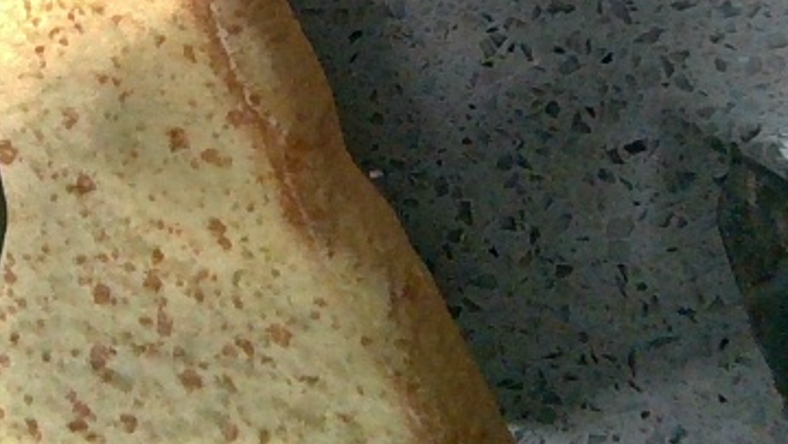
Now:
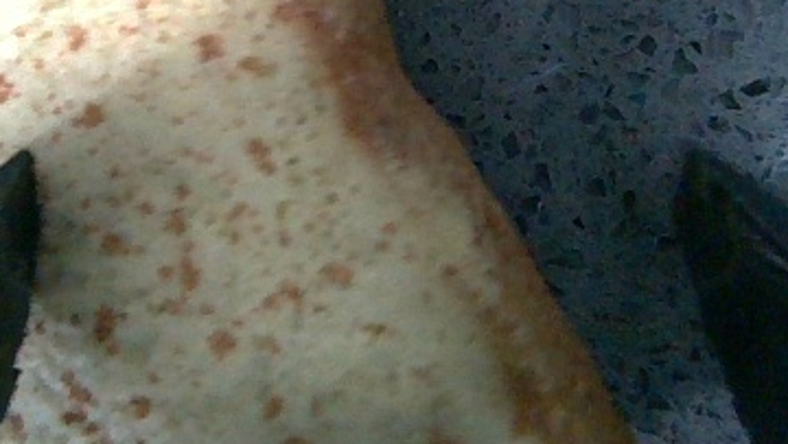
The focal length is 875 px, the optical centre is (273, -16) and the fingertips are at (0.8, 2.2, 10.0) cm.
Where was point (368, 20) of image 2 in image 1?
[310, 118]
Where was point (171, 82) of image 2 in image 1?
[147, 164]
